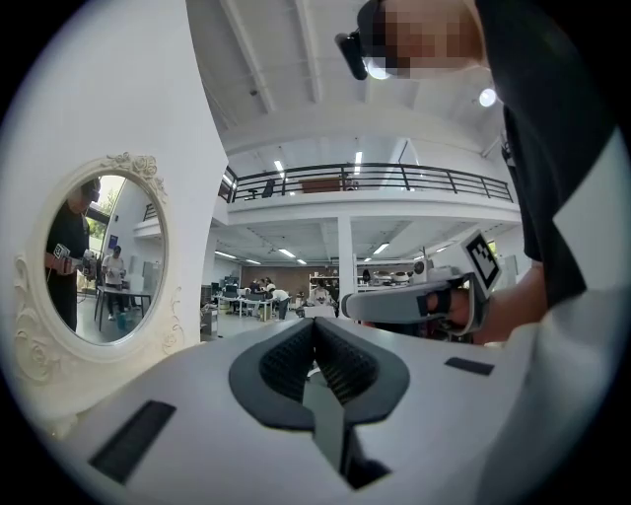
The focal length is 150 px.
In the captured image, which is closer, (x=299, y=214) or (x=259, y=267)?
(x=299, y=214)

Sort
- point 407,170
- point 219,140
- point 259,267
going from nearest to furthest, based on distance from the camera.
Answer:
1. point 219,140
2. point 407,170
3. point 259,267

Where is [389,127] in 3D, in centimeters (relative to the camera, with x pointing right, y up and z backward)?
(182.2, 296.9, -274.4)

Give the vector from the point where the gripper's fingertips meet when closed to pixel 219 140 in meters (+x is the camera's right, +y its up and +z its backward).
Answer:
(-0.636, 0.781, -0.637)

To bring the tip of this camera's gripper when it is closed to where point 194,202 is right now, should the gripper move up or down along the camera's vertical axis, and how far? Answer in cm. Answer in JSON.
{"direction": "up", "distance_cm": 30.2}

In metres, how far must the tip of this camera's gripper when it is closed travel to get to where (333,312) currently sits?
2.127

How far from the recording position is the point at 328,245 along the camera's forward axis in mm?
4073

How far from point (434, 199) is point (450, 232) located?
1419 mm

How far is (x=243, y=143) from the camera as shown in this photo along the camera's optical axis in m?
3.242

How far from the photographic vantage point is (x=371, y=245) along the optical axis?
420.7cm

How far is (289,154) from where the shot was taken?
3.820 m

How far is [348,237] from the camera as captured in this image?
2.338m

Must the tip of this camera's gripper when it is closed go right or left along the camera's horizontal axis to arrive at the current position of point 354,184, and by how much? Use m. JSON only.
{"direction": "right", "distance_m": 0.797}

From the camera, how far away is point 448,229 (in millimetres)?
2797

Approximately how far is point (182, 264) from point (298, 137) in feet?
12.818

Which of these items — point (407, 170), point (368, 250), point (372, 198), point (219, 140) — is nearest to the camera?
point (219, 140)

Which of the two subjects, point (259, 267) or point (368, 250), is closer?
point (368, 250)

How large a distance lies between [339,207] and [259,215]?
1.488 metres

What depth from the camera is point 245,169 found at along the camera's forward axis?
406.4cm

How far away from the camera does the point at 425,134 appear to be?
2.661 metres

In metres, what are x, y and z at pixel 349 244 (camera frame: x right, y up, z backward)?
(0.556, 0.101, -2.312)

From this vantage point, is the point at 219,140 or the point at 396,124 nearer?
the point at 219,140

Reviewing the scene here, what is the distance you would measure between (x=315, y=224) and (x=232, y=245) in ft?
8.911

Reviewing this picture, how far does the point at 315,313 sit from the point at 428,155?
4510 millimetres

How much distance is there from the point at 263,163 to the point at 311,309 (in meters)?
4.264

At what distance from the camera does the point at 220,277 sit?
14.179 feet

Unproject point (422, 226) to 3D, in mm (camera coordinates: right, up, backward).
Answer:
(2336, 523, -2778)
